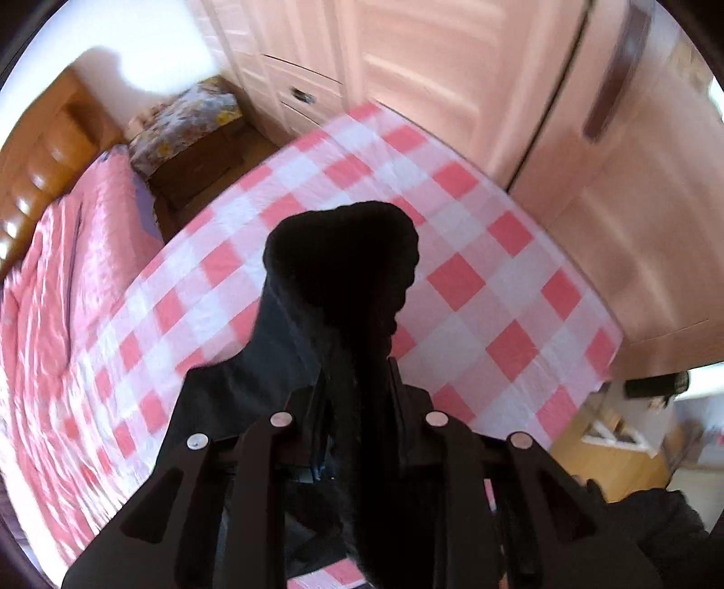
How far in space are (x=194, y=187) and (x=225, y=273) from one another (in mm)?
1176

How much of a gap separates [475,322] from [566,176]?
0.736 feet

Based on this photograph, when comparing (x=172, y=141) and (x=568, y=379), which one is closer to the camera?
(x=568, y=379)

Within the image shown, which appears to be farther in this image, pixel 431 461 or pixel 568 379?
pixel 568 379

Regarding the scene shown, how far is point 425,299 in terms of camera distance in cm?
31.2

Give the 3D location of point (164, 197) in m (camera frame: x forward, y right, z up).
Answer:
(1.067, -0.965, 0.504)

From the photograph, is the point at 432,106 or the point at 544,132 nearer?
the point at 544,132

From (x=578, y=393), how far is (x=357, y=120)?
0.527 m

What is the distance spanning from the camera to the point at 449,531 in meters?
0.039

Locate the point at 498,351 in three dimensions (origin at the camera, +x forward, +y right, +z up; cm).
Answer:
(28.7, 15.7, -5.9)

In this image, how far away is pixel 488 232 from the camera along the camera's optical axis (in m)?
0.328

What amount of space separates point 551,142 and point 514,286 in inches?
7.51

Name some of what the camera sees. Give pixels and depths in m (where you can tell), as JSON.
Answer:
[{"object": "pink-and-white checked bedcover", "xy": [475, 253], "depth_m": 0.322}, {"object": "pink quilt", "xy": [49, 271]}, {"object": "flowered cloth", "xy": [190, 118], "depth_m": 0.859}, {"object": "black pants", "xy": [343, 271]}, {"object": "wooden headboard", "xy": [40, 150]}]

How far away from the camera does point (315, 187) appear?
369 millimetres

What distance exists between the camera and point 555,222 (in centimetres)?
32.0

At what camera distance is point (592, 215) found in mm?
255

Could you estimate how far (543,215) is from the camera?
330 mm

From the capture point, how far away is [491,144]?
32.7 cm
